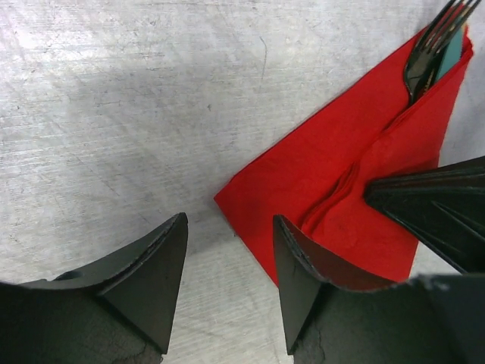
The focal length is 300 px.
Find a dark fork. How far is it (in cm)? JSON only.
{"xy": [455, 13], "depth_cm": 17.9}
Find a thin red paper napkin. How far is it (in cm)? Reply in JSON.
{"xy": [366, 136], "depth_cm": 18.8}
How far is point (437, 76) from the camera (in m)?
0.187
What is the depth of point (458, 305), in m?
0.031
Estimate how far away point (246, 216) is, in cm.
17.2
